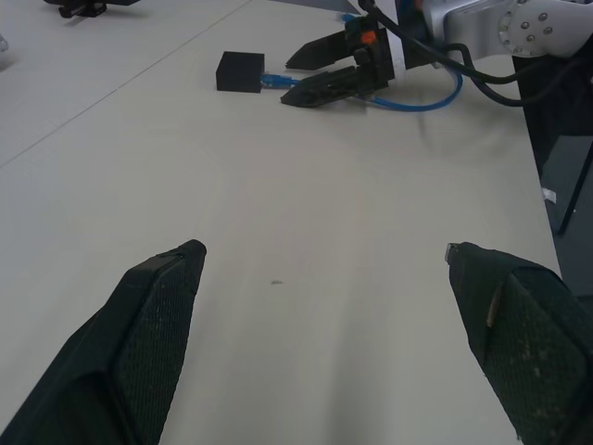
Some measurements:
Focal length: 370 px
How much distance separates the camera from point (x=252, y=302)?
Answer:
The z-distance from the camera to point (x=252, y=302) is 7.8 inches.
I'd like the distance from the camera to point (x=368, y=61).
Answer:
From the look of it, point (x=368, y=61) is 12.1 inches from the camera.
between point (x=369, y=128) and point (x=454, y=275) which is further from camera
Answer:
For point (x=369, y=128) versus point (x=454, y=275), the deeper object is point (x=369, y=128).
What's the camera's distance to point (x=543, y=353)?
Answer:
The depth of point (x=543, y=353) is 2.5 inches.
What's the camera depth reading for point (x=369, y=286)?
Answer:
The depth of point (x=369, y=286) is 8.4 inches.
